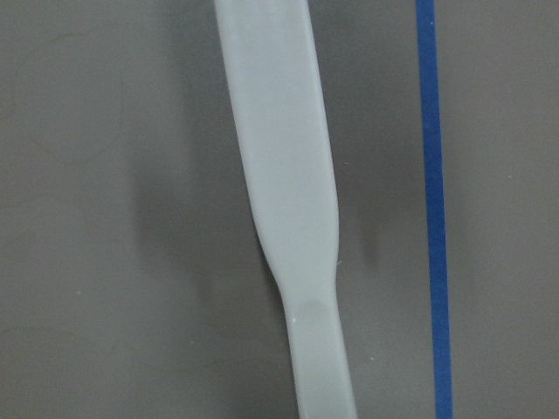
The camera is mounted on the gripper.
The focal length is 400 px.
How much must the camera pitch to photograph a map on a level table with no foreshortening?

About 5°.

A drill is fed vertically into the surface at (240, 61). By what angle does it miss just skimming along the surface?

About 88°.

